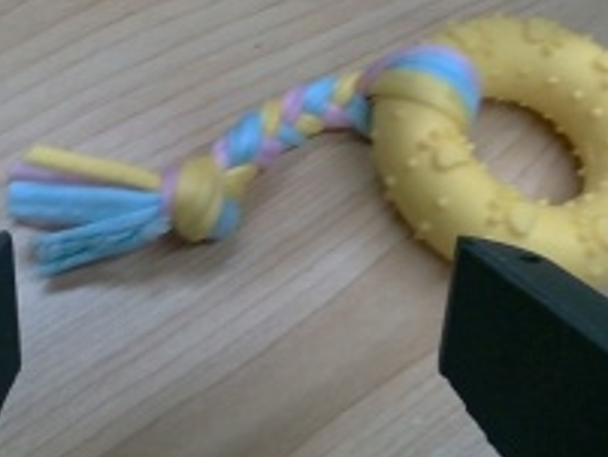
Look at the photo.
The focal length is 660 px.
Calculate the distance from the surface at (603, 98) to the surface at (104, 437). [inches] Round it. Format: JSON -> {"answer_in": 5}
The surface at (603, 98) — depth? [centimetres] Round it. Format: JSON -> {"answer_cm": 17}
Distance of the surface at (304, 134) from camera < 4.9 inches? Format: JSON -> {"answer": false}
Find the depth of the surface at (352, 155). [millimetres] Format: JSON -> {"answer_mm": 170}
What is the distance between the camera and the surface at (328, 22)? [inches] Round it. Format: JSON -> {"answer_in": 7}
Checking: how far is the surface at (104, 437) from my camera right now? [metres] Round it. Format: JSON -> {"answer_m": 0.13}
